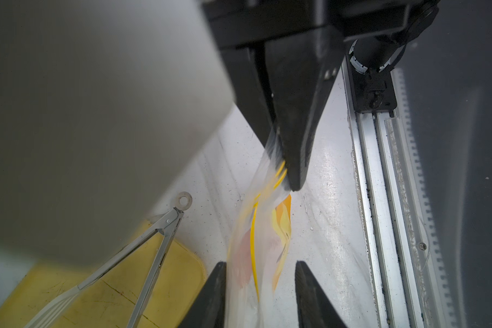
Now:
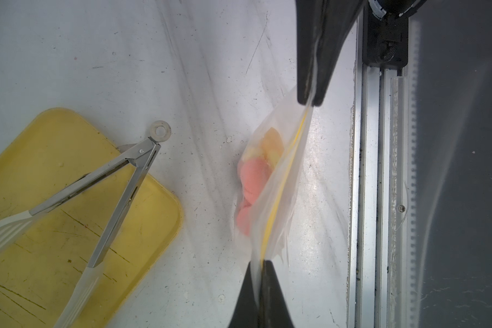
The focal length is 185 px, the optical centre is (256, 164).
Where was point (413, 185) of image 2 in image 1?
[429, 219]
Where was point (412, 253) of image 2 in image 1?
[446, 295]
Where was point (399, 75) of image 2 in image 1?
[391, 116]
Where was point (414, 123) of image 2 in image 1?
[416, 157]
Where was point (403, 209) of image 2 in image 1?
[424, 247]
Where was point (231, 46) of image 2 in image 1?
[236, 117]
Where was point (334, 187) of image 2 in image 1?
[348, 231]
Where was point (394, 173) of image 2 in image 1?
[406, 210]
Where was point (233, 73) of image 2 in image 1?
[240, 139]
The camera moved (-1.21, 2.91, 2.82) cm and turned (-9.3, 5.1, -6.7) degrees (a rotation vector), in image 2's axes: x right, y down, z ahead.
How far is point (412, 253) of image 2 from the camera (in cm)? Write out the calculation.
Same point in image 1: (446, 295)
Lens distortion: small, but non-square pixels can throw off triangulation
Estimated depth ≈ 27.5 cm
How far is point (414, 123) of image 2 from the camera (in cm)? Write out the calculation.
Same point in image 1: (416, 157)
Lens distortion: small
Without the rotation = (416, 157) rotated by (9.3, -5.1, 6.7) degrees = (392, 145)
Parallax in x = 392 − 414 = -22 px
Pixels from centre = 392 − 256 = 136 px
Depth = (focal length × move right − pixels from centre × move ahead) / parallax = (185 × (-1.21) − 136 × 2.82) / (-22) = (-223.85 − 383.52) / (-22) = -607.37 / (-22) = 27.6 cm
